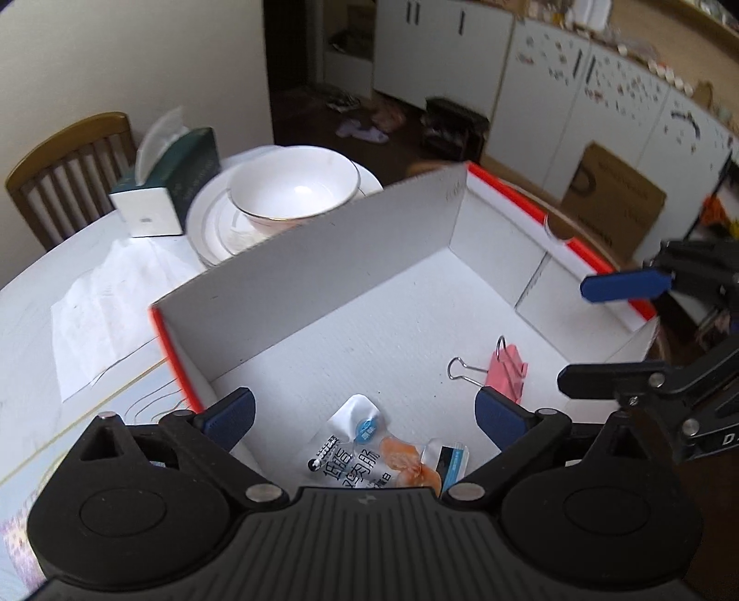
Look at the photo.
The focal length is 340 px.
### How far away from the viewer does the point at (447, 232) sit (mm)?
About 338 millimeters.

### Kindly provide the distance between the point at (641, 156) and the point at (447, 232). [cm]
About 149.0 centimeters.

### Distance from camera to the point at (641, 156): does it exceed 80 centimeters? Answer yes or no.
Yes.

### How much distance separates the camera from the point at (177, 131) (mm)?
About 358 millimeters.

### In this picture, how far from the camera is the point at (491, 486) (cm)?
About 6.1 centimeters.

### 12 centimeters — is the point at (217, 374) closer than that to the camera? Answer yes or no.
No.

